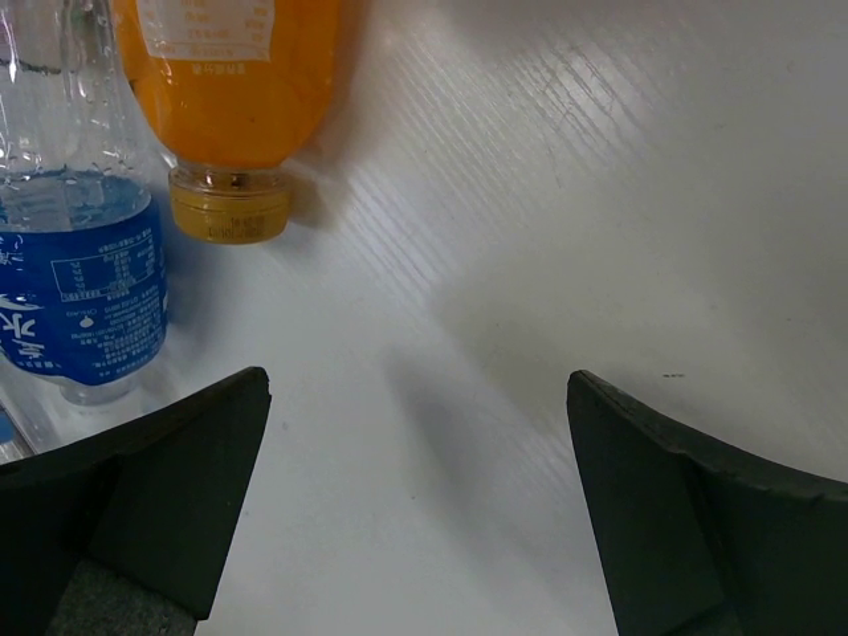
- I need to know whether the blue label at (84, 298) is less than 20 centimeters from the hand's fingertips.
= Yes.
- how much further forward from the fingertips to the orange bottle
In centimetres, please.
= 6.1
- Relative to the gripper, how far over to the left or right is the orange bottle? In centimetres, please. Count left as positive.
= 5.1
